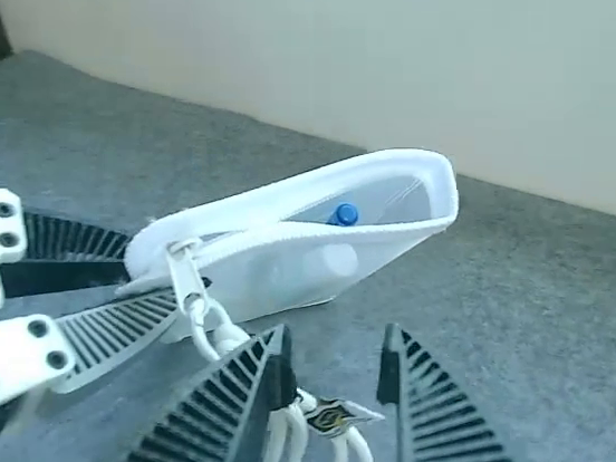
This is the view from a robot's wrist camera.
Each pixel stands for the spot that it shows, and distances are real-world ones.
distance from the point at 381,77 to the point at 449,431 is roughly 18.5 inches
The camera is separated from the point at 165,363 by 13.2 inches.
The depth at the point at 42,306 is 14.4 inches.
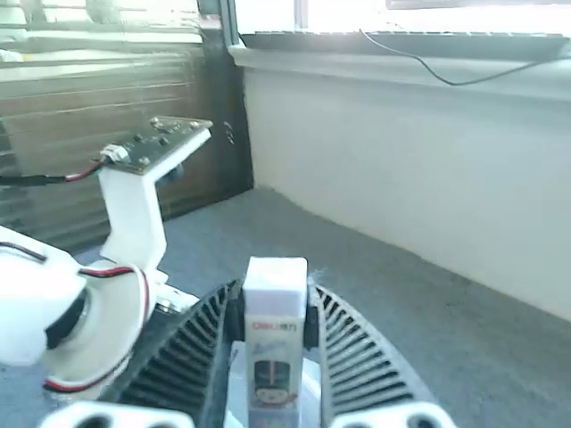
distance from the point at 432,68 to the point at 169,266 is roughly 16.8 inches
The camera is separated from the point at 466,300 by 19.9 inches.
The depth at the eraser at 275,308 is 4.7 inches.
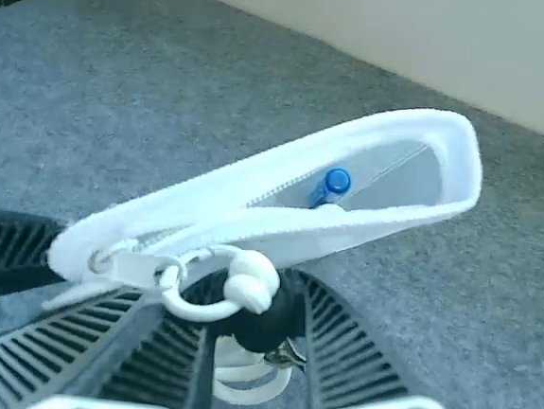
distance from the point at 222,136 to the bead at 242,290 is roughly 12.0 inches
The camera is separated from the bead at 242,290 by 4.0 inches.
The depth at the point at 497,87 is 17.0 inches.
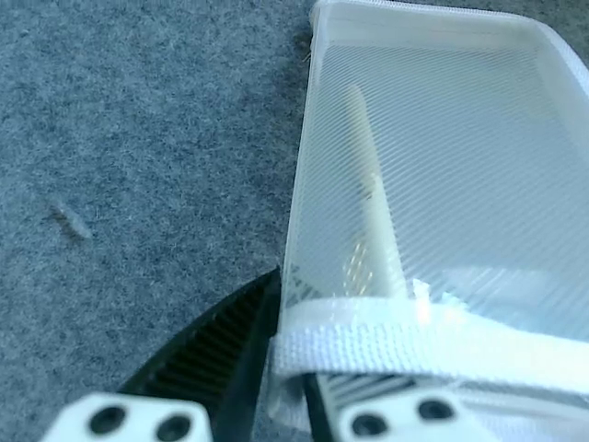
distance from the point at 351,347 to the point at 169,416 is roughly 1.6 inches
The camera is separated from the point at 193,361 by 3.7 inches.
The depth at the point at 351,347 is 3.7 inches.
